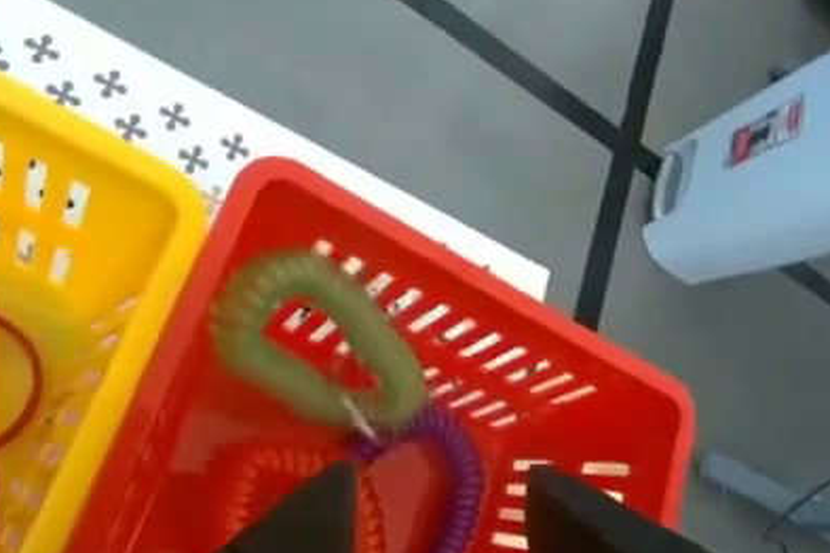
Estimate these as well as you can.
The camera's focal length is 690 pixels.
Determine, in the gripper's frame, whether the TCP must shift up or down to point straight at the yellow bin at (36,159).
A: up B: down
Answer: A
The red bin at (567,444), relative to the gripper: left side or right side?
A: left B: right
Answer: B
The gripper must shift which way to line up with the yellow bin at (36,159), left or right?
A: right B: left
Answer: B
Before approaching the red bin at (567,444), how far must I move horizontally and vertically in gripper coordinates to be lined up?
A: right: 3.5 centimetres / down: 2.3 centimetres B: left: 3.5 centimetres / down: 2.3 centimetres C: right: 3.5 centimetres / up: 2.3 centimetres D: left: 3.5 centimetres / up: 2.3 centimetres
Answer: A
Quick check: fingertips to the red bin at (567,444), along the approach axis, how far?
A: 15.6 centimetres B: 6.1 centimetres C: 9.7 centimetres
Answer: B
